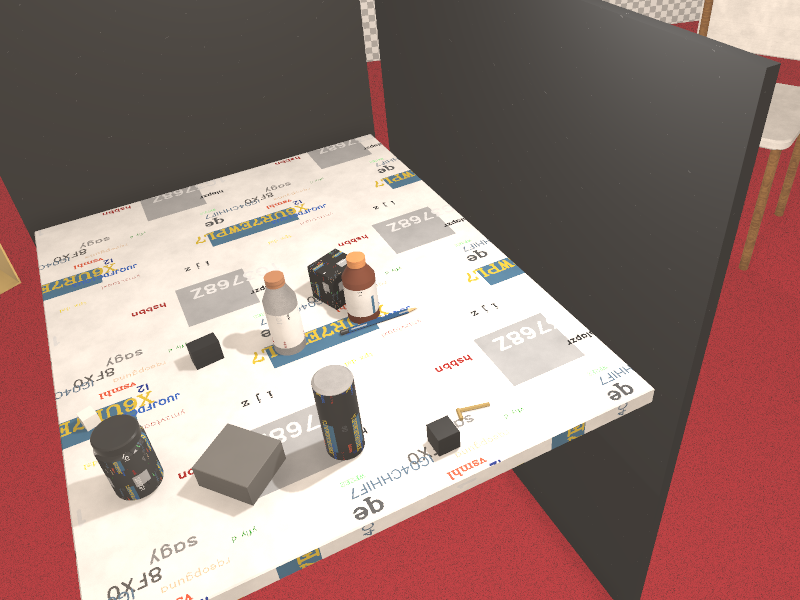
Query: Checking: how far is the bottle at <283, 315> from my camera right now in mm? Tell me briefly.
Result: 1052 mm.
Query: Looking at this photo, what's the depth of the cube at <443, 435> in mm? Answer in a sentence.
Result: That's 910 mm.
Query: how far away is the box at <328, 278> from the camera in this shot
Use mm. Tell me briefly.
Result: Looks like 1143 mm.
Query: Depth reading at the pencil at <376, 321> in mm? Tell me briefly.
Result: Approximately 1139 mm.
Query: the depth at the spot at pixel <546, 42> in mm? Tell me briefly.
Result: Depth: 1029 mm.
